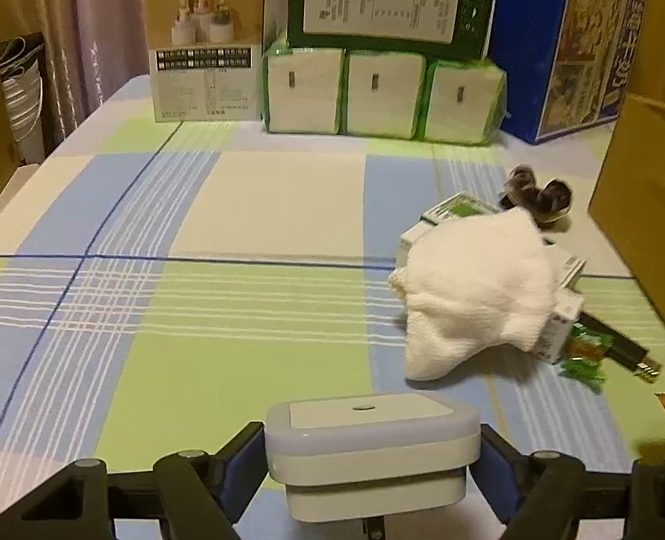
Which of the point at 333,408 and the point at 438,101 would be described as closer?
the point at 333,408

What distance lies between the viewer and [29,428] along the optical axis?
22.4 cm

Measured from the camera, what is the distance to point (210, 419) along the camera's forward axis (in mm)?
241

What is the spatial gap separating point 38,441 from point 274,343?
15.5cm

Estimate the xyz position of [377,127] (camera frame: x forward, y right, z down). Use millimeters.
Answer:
(503, 47, -156)

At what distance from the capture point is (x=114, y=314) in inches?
11.76

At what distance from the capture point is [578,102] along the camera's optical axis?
54.8 centimetres

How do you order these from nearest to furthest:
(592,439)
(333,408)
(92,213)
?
1. (333,408)
2. (592,439)
3. (92,213)

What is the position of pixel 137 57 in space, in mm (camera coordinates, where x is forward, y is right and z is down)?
(1364, -639, -701)

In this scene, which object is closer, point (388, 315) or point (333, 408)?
point (333, 408)

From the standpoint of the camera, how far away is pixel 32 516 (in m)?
0.067

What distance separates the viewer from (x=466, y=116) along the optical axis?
0.490 metres

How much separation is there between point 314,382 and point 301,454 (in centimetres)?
14.9

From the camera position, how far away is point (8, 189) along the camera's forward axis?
1089mm

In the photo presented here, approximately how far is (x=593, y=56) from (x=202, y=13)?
1.563 ft

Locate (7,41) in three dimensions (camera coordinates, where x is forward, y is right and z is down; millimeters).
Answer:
(1128, -1036, -747)

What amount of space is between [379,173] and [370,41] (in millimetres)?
141

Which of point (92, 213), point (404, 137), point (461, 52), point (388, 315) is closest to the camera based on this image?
point (388, 315)

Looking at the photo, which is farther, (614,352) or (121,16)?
(121,16)

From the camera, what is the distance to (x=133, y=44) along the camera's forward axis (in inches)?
52.58

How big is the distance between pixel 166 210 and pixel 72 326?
0.462 feet

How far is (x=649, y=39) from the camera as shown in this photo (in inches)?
24.14

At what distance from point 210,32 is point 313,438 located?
479 mm
